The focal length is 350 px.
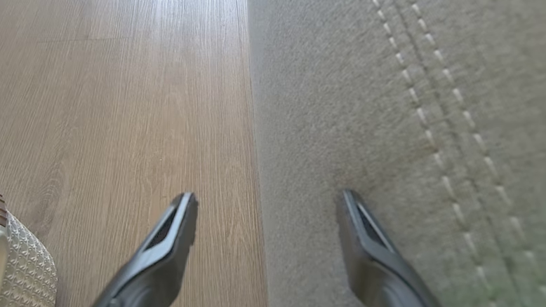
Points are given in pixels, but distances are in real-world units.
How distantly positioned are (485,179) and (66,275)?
0.418 metres

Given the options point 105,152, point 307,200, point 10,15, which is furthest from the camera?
point 10,15

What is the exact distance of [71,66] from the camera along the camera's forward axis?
524 mm

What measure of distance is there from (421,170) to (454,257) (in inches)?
0.89

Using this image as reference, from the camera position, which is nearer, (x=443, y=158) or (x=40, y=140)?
(x=443, y=158)

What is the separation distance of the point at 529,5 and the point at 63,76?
1.900ft

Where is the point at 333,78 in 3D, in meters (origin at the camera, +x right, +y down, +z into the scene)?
(0.022, -0.028, 0.129)

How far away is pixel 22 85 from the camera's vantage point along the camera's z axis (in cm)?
50.4

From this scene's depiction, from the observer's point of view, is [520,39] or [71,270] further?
[71,270]

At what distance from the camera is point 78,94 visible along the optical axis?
0.497 metres

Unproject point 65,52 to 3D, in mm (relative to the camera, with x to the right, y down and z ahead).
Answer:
(-332, -162, 540)

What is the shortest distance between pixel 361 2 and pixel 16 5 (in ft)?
2.372

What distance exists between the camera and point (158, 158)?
449 mm

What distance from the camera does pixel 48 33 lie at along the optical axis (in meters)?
0.562

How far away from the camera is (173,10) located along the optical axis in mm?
596

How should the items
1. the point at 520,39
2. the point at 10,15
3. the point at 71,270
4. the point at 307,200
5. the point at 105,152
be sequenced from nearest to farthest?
the point at 520,39 → the point at 307,200 → the point at 71,270 → the point at 105,152 → the point at 10,15

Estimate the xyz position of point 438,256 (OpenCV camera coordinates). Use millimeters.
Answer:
(40, 25, 85)

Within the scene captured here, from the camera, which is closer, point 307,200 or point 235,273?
point 307,200

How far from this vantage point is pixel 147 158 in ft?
1.471

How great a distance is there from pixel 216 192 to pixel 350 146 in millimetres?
330

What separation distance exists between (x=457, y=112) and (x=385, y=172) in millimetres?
25

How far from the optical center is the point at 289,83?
0.530ft

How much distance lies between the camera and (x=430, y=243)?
8.8 cm
